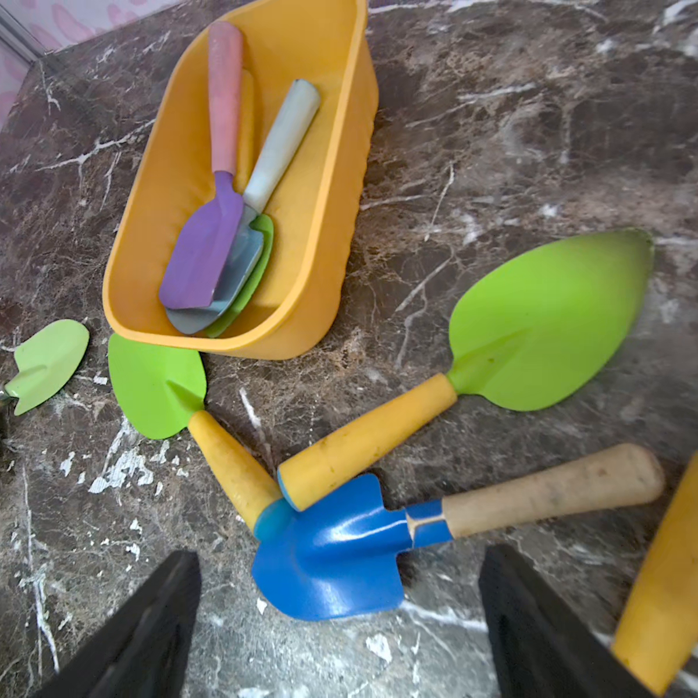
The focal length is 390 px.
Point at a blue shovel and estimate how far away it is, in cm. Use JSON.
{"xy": [323, 568], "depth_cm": 21.2}
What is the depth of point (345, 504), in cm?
21.6
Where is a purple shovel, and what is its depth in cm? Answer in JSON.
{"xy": [199, 255], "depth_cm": 28.8}
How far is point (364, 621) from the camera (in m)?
0.205
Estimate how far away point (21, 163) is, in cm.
53.4
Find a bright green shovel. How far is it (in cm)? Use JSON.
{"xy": [541, 321], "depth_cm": 20.4}
